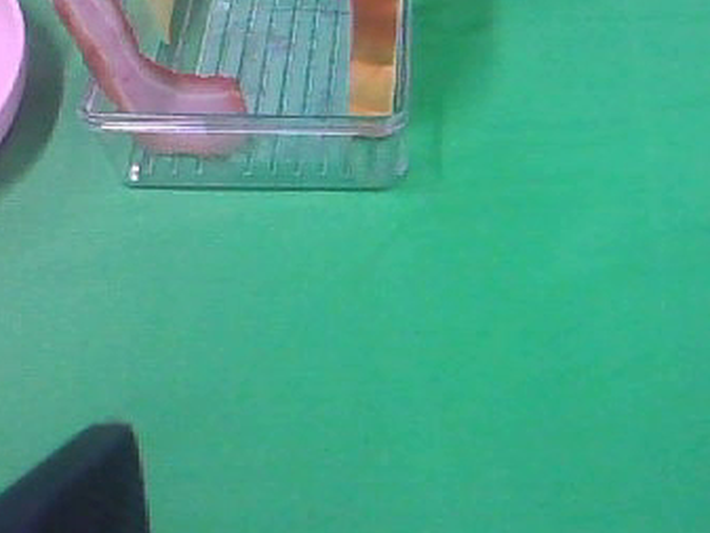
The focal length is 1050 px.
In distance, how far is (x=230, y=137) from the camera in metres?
0.452

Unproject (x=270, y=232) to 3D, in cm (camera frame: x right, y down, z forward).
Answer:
(-3.5, -1.4, 44.6)

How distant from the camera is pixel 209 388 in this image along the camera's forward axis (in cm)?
40.3

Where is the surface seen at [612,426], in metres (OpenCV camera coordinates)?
(0.094, 0.059, 0.383)

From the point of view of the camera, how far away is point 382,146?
448 mm

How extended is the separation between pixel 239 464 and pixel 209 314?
0.216 feet

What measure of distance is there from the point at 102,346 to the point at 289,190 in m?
0.101

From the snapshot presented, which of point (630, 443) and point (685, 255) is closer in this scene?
point (630, 443)

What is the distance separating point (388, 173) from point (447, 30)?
0.334 ft

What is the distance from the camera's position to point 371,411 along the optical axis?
15.48 inches

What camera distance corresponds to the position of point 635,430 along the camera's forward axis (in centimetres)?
38.2

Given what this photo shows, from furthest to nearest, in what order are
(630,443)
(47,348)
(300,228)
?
(300,228), (47,348), (630,443)

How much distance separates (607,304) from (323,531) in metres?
0.142

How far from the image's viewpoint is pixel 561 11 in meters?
0.522

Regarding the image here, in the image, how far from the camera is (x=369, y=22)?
0.425 metres

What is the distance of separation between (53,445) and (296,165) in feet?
0.489

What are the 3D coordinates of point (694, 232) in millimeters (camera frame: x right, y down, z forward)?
(143, -14, 434)

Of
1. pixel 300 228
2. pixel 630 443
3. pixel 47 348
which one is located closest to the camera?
pixel 630 443

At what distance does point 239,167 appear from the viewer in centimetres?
46.1

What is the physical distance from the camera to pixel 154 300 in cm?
42.8

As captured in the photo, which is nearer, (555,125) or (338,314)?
(338,314)

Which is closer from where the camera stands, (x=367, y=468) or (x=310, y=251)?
(x=367, y=468)

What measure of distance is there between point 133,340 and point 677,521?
21.2 centimetres
